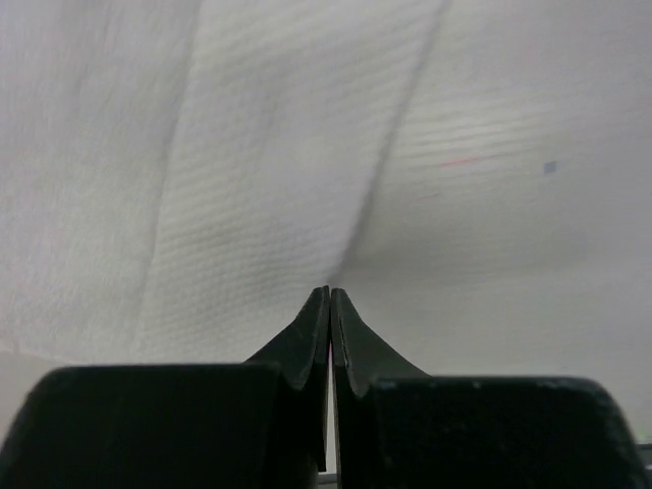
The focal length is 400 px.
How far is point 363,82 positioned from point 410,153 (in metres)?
0.029

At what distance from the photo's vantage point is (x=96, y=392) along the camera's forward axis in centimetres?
3.3

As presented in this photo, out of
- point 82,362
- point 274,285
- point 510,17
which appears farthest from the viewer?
point 82,362

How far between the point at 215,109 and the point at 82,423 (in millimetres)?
125

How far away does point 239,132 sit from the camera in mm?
141

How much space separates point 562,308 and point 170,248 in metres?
0.168

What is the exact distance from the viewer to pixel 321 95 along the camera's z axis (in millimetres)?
134

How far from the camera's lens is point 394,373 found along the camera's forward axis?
0.034 m

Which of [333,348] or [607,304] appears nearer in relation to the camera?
[333,348]

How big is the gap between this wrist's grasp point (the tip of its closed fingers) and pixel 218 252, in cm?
5.1

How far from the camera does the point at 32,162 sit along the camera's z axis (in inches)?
5.80

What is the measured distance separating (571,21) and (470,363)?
0.140 m

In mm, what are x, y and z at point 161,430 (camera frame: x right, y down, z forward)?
(-13, 14, 31)

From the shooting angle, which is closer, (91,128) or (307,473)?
(307,473)

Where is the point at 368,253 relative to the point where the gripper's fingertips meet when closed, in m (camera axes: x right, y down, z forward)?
(0.015, -0.017, 0.012)

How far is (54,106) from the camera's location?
0.138 m

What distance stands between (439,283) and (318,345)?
0.091 m

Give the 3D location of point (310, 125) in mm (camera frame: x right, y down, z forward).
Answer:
(-8, -43, 139)

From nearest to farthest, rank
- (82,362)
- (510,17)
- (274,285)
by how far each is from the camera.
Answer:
(510,17)
(274,285)
(82,362)

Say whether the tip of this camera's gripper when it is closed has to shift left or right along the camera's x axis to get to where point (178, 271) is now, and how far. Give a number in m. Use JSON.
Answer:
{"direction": "left", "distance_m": 0.064}

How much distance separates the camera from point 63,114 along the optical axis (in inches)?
5.48

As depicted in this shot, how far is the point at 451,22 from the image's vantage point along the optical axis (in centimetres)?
12.4

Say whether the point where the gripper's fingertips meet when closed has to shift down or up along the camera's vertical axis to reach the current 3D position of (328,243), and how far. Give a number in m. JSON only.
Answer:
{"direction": "up", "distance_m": 0.021}

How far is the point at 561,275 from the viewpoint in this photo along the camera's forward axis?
0.164 metres

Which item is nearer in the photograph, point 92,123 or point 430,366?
point 92,123

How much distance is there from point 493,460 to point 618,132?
5.91 inches

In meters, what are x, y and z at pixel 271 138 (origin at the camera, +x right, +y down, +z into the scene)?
(-0.022, -0.040, 0.141)
